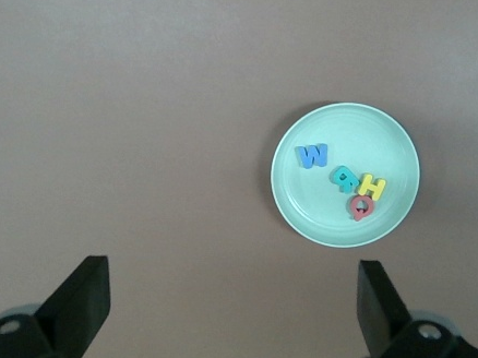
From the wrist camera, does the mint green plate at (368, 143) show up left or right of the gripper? right
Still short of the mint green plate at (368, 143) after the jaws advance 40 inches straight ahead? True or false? false
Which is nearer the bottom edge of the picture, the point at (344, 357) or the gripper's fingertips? the point at (344, 357)
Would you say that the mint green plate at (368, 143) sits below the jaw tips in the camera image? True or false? false
